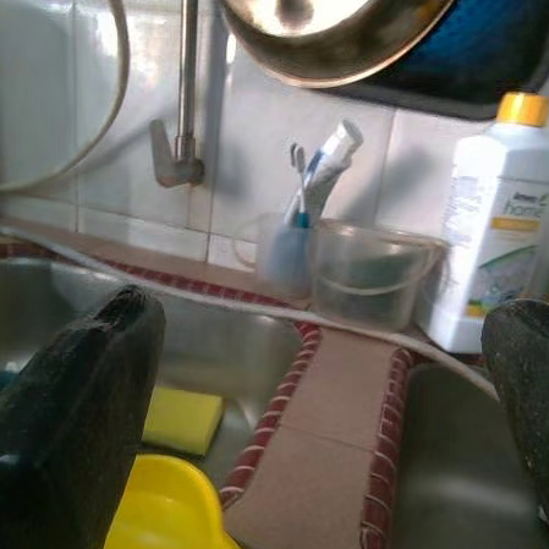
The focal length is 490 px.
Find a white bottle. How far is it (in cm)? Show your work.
Position in the image: (510, 170)
Endpoints: (463, 352), (528, 95)
Size in pixels = sqrt((528 - 463)^2 + (352 - 95)^2) = 265 px
True size ≈ 22.7 cm
Distance from the camera = focal length * true size / size in pixels = 490 * 22.7 / 265 = 42.0 cm
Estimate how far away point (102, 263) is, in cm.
56.3
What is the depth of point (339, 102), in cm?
51.3
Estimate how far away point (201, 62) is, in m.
0.539
